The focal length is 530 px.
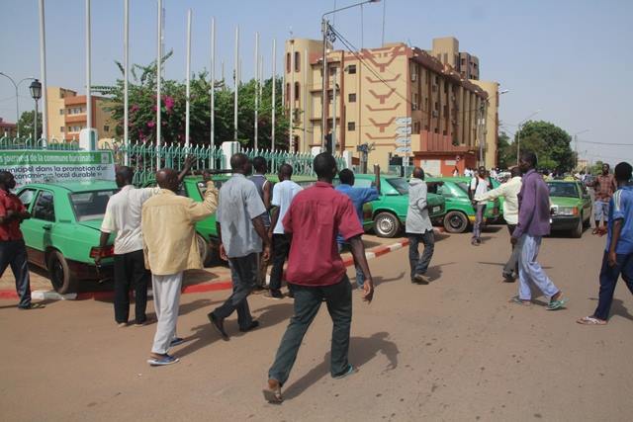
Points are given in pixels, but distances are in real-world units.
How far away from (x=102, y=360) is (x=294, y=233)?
2.30 meters

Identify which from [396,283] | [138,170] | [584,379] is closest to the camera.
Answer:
[584,379]

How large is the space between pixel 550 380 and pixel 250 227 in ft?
10.1

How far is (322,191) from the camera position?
3986 mm

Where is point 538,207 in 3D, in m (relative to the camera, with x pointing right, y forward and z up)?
(2.69, 6.39, 0.05)

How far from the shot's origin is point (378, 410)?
3.70 m

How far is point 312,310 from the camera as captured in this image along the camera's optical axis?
400 centimetres

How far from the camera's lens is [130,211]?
5.77 meters

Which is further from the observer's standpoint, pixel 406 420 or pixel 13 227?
pixel 13 227

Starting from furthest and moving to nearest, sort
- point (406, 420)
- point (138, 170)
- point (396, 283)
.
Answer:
point (138, 170) > point (396, 283) > point (406, 420)

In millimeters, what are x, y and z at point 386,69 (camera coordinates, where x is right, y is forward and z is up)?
(5922, 44750, 12013)

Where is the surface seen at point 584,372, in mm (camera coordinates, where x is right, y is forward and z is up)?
(2228, 4387, -1342)

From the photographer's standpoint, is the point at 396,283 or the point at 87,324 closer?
the point at 87,324

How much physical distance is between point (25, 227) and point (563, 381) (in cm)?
744

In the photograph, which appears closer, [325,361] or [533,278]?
[325,361]

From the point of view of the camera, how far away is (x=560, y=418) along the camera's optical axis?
3.56 meters

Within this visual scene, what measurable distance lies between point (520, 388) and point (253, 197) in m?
3.00

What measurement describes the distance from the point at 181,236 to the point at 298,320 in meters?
1.48

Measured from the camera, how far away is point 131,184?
6086 millimetres

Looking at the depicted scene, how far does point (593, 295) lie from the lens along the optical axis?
725 cm

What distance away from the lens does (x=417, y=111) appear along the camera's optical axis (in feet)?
152

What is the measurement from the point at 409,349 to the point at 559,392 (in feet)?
4.58

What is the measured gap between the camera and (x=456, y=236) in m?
14.0
